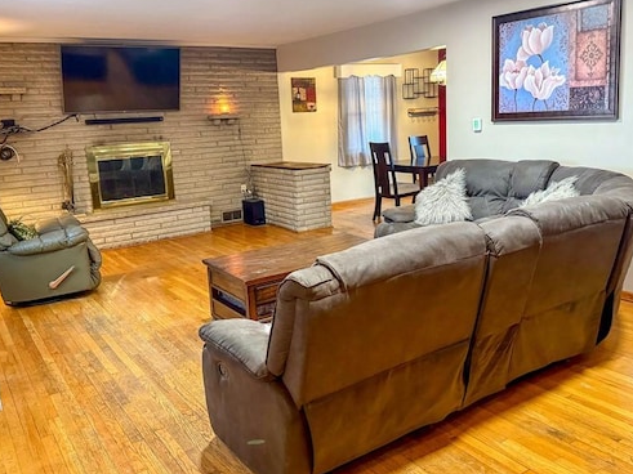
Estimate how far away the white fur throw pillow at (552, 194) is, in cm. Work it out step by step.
Opposite edges: (518, 206), (579, 192)
Real size ≈ 41.9 cm
Size in the image = √((579 − 518)² + (206 − 192)²) = 63 px
Focal length ≈ 560 px
Distance = focal length × real size ÷ size in the image = 560 × 41.9 ÷ 63 = 372.4 cm
